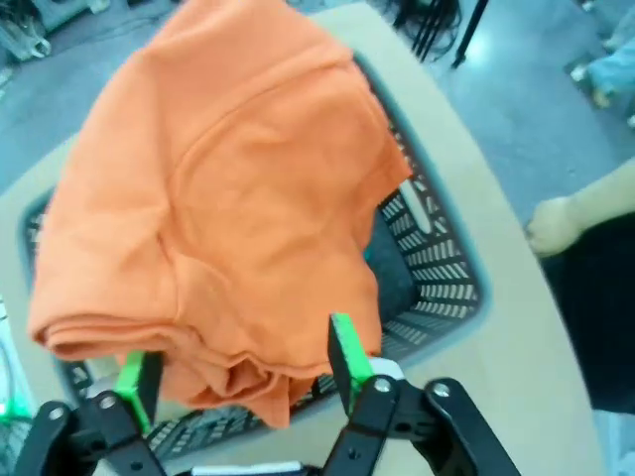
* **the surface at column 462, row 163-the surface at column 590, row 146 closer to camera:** The surface at column 462, row 163.
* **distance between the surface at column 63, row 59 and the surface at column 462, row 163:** 1794 mm.
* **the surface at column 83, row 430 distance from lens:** 72 mm.
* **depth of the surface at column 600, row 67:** 1030 mm.
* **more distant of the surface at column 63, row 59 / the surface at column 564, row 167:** The surface at column 63, row 59.
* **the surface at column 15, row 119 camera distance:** 1168 mm.
